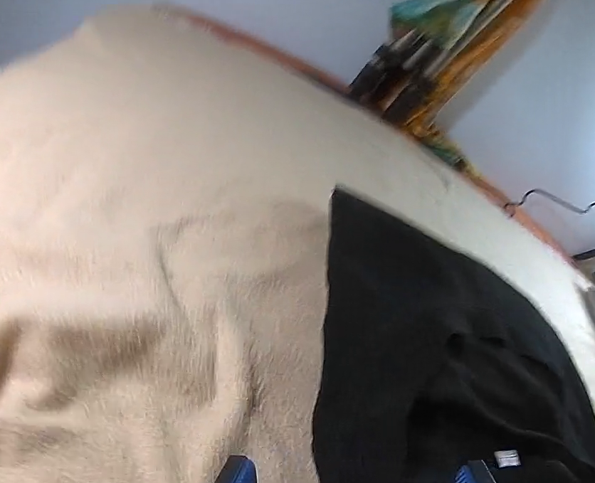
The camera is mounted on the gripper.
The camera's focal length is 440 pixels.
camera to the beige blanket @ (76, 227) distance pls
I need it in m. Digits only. 0.168
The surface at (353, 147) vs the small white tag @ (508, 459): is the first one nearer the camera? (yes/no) No.
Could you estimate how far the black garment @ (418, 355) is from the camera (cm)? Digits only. 19.4
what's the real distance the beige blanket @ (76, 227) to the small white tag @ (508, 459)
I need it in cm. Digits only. 22.4
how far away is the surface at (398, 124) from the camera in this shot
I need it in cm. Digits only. 47.9
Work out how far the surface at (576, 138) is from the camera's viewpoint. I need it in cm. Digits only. 50.4
